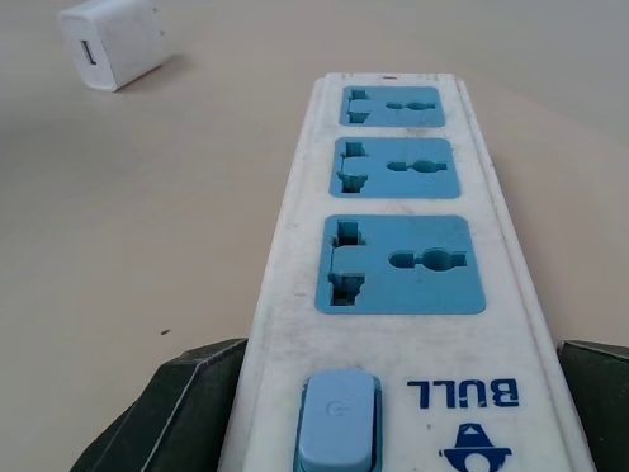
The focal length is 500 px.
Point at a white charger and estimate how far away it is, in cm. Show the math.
Location: (116, 45)
Opposite edges: (71, 57), (162, 21)
Size in pixels = sqrt((162 - 71)**2 + (57 - 21)**2) = 98 px
Real size ~ 4.6 cm
Distance = focal length * real size / size in pixels = 500 * 4.6 / 98 = 23.5 cm
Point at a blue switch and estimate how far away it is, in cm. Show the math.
Location: (339, 423)
Opposite edges: (301, 425), (374, 425)
Size in pixels = 374 - 301 = 73 px
Real size ~ 1.0 cm
Distance = focal length * real size / size in pixels = 500 * 1.0 / 73 = 6.8 cm
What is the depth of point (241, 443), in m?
0.070
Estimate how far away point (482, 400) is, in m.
0.074
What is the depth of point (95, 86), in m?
0.232
